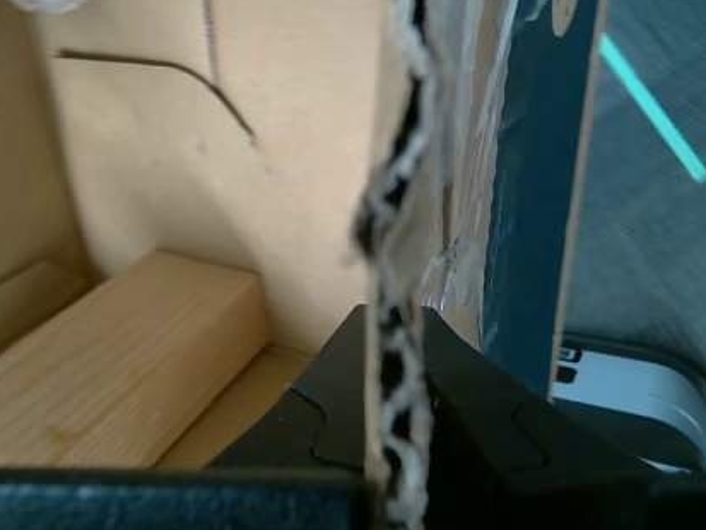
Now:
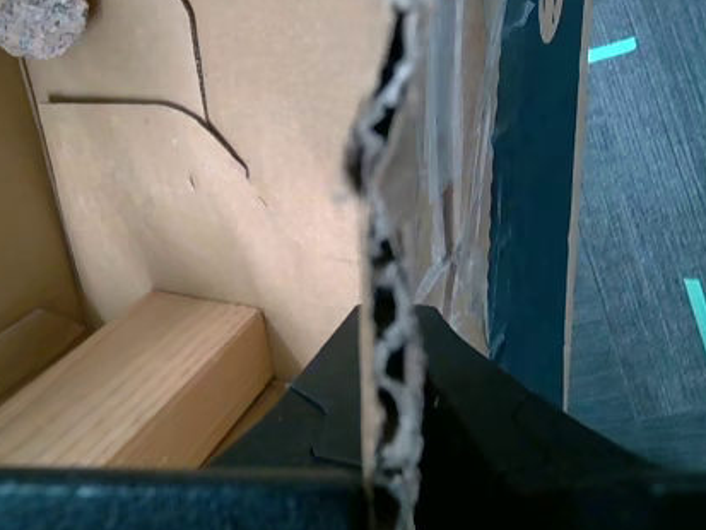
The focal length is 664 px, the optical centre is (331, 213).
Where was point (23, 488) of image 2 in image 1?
on the gripper
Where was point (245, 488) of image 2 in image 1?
on the gripper
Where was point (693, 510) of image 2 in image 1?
on the gripper
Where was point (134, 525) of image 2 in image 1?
on the gripper
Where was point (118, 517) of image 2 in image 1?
on the gripper
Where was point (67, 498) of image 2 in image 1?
on the gripper
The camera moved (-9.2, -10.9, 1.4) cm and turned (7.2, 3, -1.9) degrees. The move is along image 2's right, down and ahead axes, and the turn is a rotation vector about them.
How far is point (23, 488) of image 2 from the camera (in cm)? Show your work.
Match in image 1: it moves with the camera, so can't triangulate
Estimated depth ≈ 3.4 cm
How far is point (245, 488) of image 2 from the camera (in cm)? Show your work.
Match in image 1: it moves with the camera, so can't triangulate
Estimated depth ≈ 3.4 cm
